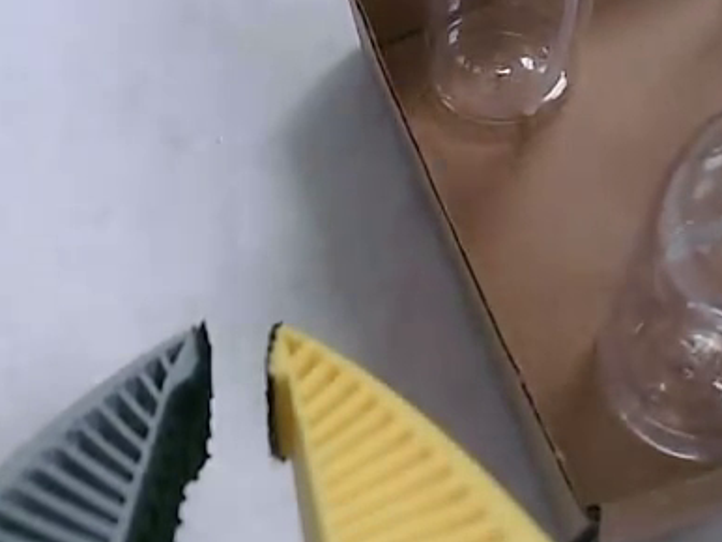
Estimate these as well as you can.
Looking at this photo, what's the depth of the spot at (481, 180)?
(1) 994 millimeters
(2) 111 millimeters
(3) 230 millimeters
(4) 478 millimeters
3
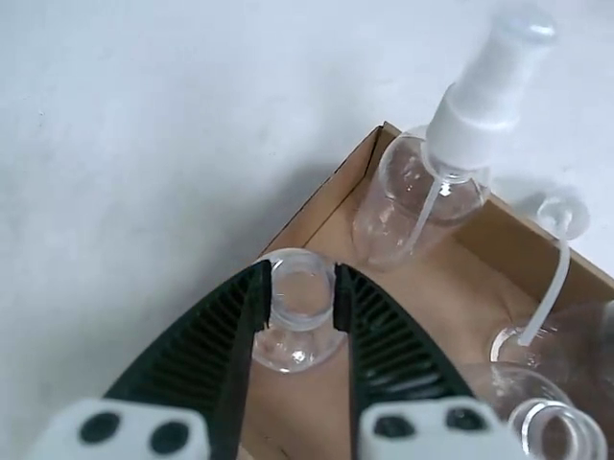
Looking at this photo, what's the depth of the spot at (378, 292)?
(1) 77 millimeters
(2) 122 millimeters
2
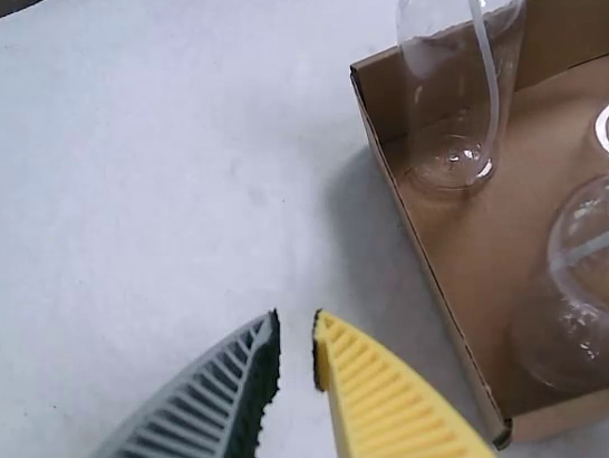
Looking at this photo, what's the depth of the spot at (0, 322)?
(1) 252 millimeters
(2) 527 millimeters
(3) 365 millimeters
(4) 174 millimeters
1
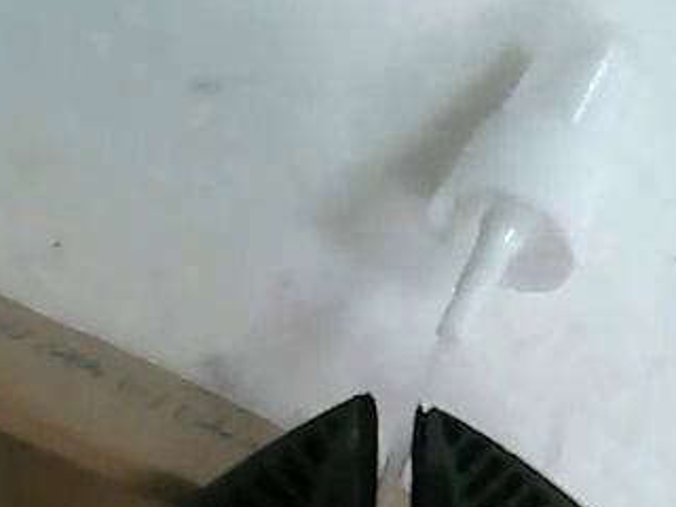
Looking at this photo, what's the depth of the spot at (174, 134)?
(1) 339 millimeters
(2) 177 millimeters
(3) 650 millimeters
2
